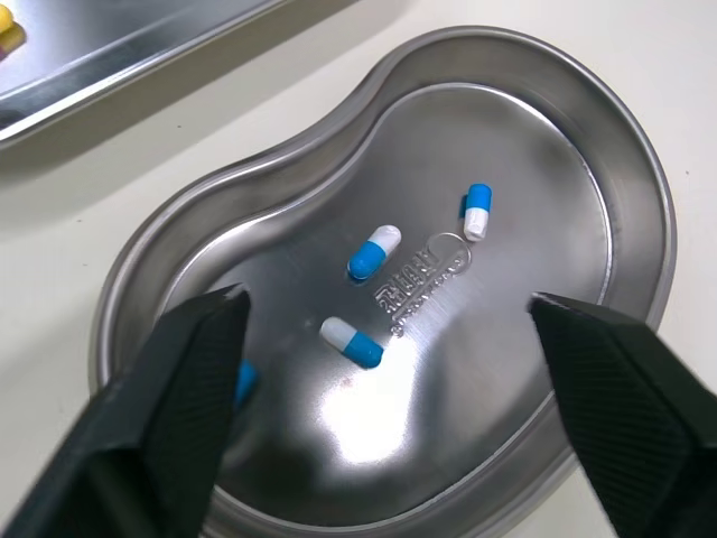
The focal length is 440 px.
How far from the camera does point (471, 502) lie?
110mm

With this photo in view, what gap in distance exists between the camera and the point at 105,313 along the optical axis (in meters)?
0.10

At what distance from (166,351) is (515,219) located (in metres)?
0.12

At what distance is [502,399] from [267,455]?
2.74 inches

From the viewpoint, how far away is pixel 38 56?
0.14 meters

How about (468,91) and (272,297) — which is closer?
(272,297)

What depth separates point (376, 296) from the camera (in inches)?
5.25

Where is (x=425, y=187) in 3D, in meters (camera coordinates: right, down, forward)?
(0.022, -0.028, 0.146)

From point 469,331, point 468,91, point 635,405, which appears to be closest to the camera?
point 635,405

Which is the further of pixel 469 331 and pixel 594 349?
pixel 469 331

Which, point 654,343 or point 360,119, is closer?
point 654,343

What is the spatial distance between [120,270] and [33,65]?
8.8 cm

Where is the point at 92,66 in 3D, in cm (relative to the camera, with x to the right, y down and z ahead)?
(-7.1, -5.4, 11.3)

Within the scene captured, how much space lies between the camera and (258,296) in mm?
126

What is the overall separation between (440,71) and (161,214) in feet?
0.34

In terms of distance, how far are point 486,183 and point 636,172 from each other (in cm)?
4.7

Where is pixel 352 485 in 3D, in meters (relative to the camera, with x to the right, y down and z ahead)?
(-0.002, 0.057, 0.116)

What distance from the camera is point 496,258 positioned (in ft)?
0.47

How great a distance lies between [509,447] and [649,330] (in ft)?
0.21

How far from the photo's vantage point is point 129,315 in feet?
0.34

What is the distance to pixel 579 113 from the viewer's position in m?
0.14

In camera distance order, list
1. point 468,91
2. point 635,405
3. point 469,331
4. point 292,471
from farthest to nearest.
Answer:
point 468,91 → point 469,331 → point 292,471 → point 635,405

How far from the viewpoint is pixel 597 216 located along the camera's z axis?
0.497 feet
